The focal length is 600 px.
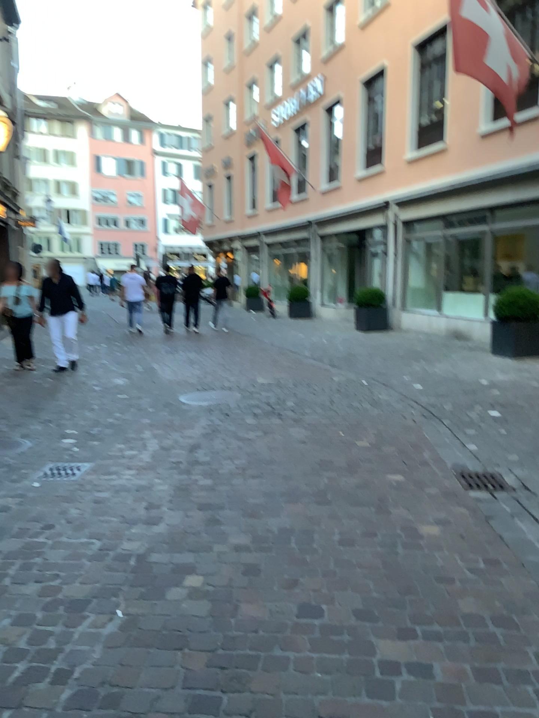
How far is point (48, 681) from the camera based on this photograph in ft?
6.35

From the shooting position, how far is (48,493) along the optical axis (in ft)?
12.3

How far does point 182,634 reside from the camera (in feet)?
7.25

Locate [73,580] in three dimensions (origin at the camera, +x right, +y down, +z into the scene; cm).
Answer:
(-86, 101, 262)

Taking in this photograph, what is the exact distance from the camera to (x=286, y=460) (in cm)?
429

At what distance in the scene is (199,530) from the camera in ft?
10.3

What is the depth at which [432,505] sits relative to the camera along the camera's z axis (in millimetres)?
3559

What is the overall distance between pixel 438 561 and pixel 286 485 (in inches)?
48.3

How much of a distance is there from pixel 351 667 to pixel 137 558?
1219 millimetres

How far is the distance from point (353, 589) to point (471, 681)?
697 mm

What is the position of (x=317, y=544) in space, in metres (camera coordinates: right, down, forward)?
(0.24, 0.97, 2.99)

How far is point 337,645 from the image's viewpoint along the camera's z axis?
2.13m

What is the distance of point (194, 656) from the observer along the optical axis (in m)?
2.06

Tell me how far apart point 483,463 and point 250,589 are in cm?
241

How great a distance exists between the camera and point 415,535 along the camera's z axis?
3.10 m

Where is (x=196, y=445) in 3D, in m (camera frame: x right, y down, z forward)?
(-0.56, 0.74, 4.63)

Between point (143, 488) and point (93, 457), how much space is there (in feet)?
2.92
